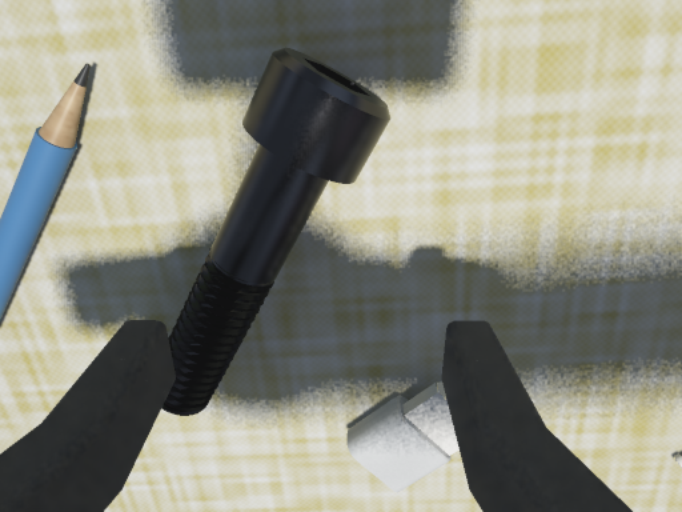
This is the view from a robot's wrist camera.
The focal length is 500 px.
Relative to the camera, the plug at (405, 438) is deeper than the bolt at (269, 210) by four centimetres.
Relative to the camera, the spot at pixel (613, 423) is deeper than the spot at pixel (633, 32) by five centimetres.
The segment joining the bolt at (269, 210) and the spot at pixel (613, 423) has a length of fourteen centimetres.
